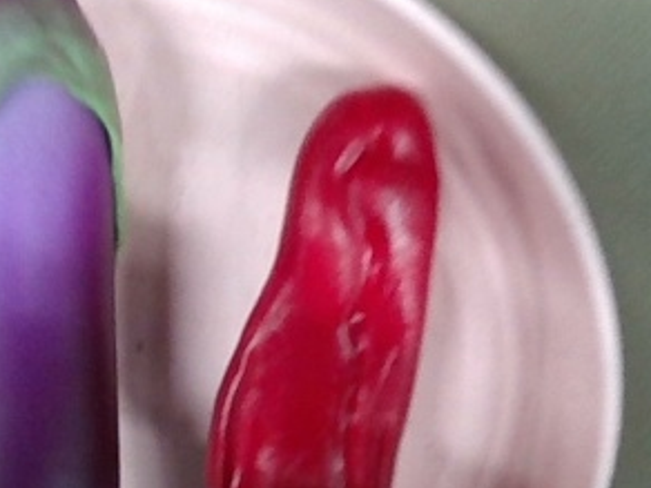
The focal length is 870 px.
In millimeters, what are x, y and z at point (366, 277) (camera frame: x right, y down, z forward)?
(8, 6, 157)

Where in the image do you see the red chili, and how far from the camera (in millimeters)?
[331,399], 160 millimeters

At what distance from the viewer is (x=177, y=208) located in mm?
182

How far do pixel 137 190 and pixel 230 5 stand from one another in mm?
43

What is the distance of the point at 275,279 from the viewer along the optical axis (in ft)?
0.527

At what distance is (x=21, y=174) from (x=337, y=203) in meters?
0.054

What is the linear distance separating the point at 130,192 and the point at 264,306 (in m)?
0.042

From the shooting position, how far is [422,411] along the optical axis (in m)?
0.189

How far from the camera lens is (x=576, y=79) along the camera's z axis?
176 millimetres

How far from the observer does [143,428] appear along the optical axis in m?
0.196

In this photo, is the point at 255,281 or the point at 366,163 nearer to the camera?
the point at 366,163

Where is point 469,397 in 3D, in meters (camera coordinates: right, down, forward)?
(0.031, 0.033, 0.184)

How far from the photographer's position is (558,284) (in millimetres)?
164

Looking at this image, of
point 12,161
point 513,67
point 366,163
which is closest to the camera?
point 12,161

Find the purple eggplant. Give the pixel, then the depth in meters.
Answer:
[7,355], 0.136 meters

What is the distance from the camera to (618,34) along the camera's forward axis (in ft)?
0.568

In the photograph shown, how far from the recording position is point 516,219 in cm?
16.5

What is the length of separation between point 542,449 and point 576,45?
0.082 meters

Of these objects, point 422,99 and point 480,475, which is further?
point 480,475
